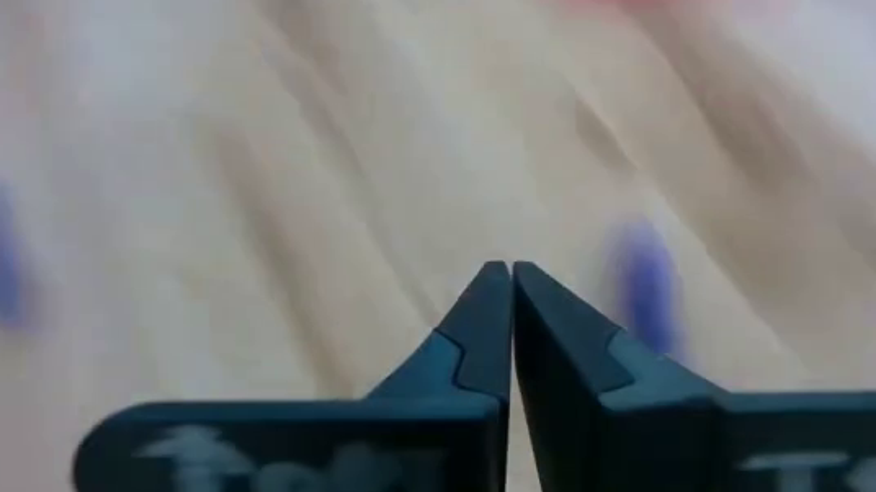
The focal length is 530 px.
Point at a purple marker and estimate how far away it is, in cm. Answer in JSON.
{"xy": [646, 265], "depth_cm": 17.0}
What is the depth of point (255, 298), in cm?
19.6
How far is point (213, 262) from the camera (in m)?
0.20
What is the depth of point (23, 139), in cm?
24.2
